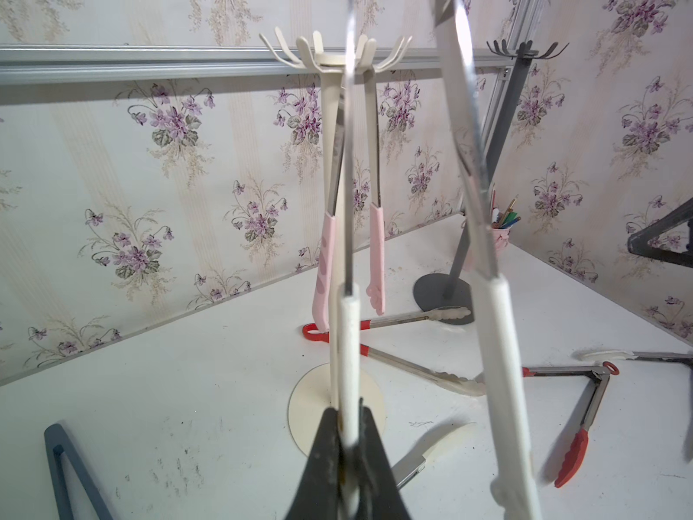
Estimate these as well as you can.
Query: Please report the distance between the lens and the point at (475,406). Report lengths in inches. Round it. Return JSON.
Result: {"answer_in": 17}
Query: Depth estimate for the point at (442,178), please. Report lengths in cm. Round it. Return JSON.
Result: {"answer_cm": 83}
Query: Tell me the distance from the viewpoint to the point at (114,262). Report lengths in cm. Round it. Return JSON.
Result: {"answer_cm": 45}
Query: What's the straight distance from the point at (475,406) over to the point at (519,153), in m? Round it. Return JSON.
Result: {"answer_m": 0.66}
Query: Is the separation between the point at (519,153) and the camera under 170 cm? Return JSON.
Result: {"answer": true}
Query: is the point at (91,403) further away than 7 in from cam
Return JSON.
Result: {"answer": true}
